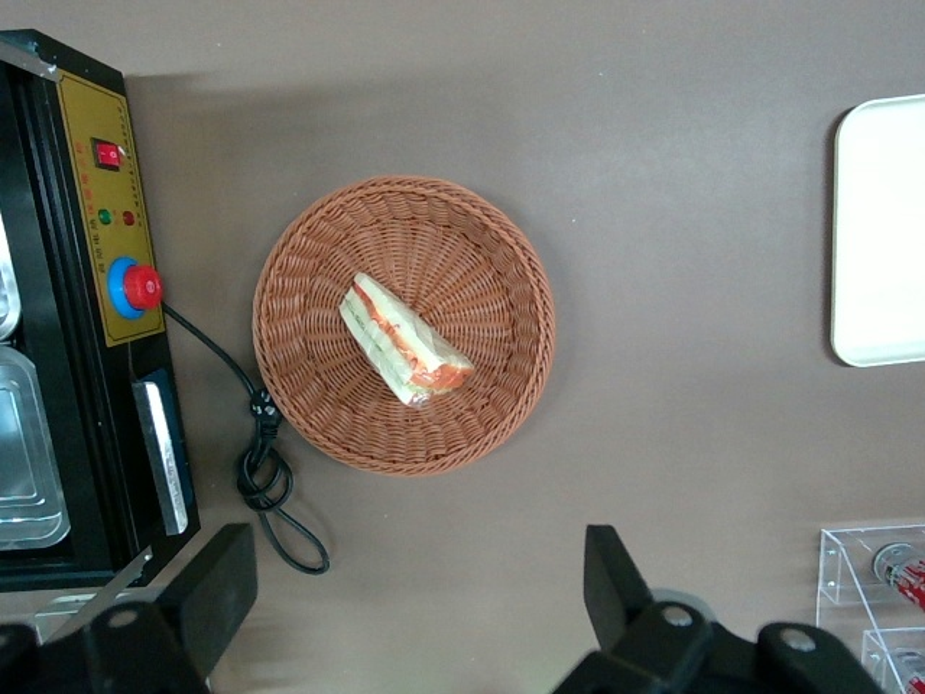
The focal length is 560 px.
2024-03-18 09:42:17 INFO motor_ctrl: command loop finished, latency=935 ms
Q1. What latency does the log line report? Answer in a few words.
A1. 935 ms

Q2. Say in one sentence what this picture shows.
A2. It shows a tabletop seen from above, with a wrapped food item in a wicker basket between a black appliance and a white tray, and dark gripper parts at the bottom.

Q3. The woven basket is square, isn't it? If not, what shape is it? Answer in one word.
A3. Round

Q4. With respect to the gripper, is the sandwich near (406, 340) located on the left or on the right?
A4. left

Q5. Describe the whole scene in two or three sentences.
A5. A round woven basket holding a wrapped sandwich sits on a plain grey-brown surface. To its left is a black machine with a yellow control panel and a dark cable, and to its right are part of a white tray and a clear rack holding cans. Black robot gripper parts reach in from the bottom edge.

